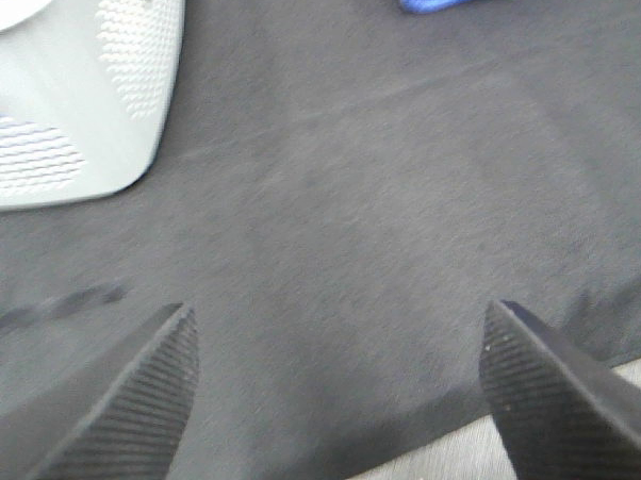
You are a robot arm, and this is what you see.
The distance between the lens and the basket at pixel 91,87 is 36 cm.
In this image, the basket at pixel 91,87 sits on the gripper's left.
